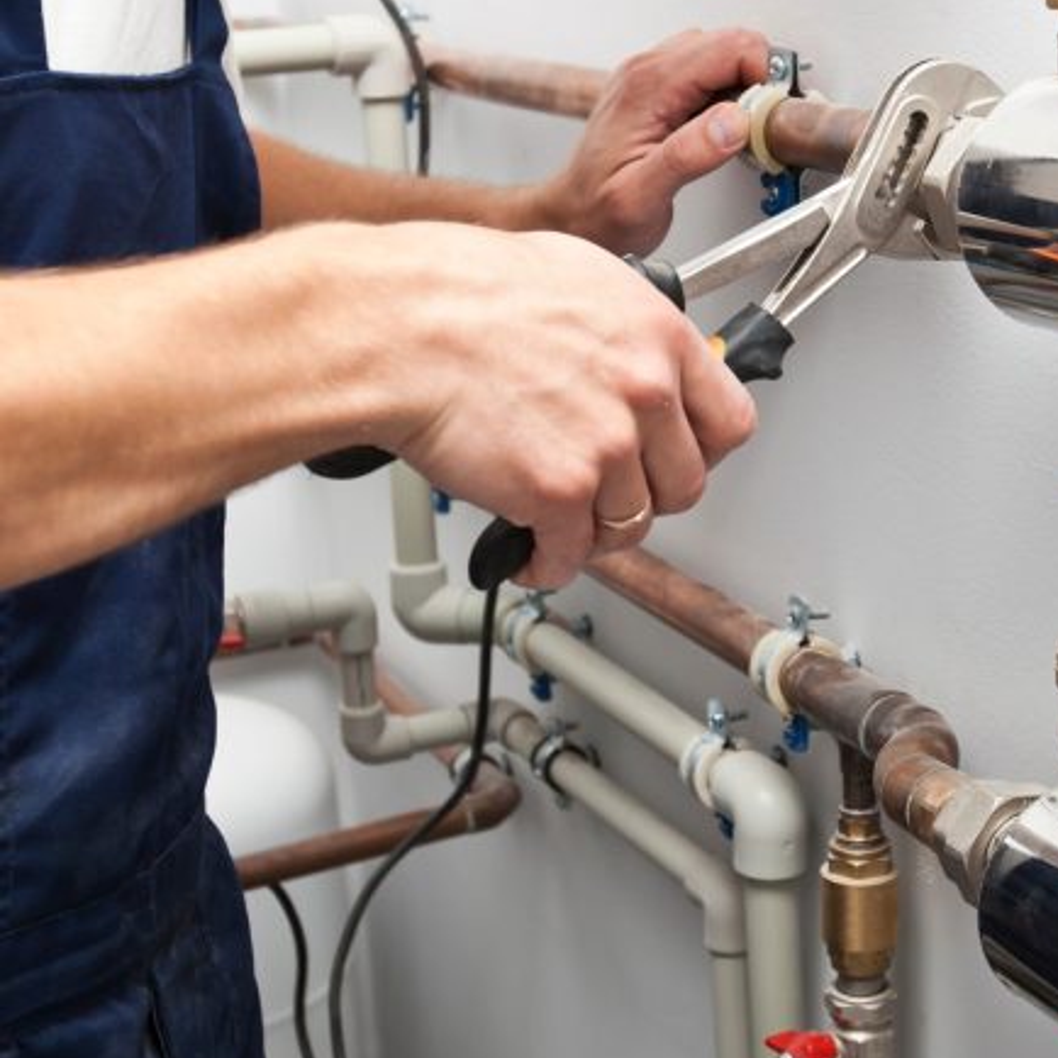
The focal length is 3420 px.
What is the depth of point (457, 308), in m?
1.26
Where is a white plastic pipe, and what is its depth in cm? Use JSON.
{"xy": [778, 1017], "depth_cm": 167.0}
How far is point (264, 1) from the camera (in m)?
2.44
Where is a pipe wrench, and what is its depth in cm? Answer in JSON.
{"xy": [815, 242], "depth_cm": 138.4}
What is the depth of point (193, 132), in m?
1.57
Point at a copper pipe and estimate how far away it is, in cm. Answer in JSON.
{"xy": [583, 91], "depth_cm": 170.8}
